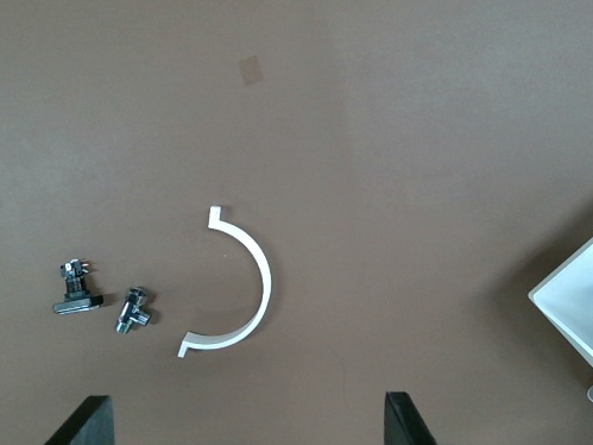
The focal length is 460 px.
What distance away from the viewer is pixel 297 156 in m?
0.552

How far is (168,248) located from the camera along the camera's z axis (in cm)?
57.1

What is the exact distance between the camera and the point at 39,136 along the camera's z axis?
1.835ft

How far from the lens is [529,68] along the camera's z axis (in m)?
0.531

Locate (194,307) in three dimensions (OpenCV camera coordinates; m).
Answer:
(-0.130, 0.108, 0.579)

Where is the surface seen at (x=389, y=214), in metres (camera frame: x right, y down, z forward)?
(0.110, -0.009, 0.557)

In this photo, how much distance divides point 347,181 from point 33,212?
397mm

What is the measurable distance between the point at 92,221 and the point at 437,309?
444mm

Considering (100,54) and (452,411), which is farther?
(452,411)

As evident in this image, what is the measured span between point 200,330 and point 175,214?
0.493ft

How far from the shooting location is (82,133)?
0.557 metres

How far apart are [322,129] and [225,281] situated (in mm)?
221

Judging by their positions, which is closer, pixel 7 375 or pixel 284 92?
pixel 284 92

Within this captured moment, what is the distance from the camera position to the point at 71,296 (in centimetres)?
56.8

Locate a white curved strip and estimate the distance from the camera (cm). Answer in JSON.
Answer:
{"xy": [265, 282], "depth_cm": 56.2}

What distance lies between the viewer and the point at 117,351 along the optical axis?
590 millimetres

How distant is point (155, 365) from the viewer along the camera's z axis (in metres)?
0.590
